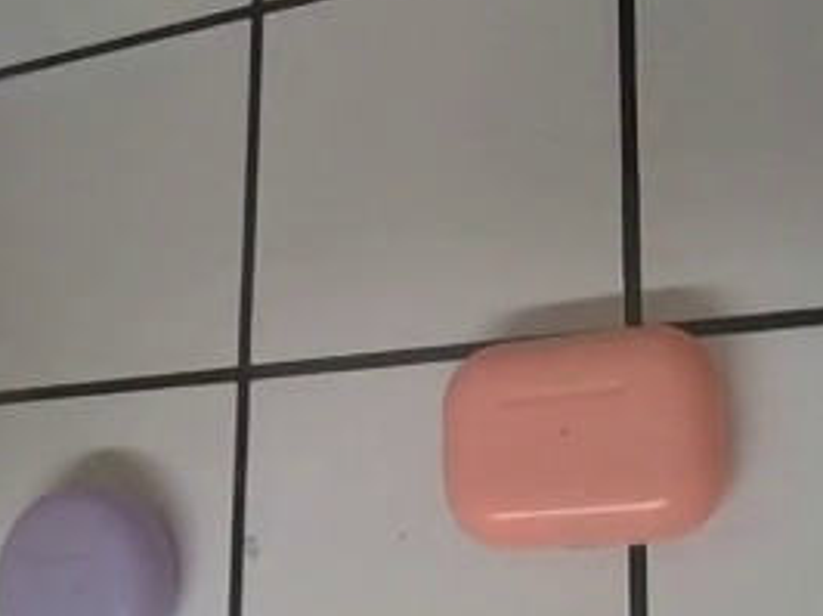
Which side border of the image, right or left, has more space between it and the round purple disc?
A. right
B. left
Answer: A
Dragging the round purple disc to the right in the image: away from the centre or toward the centre?
A. away from the centre
B. toward the centre
Answer: B
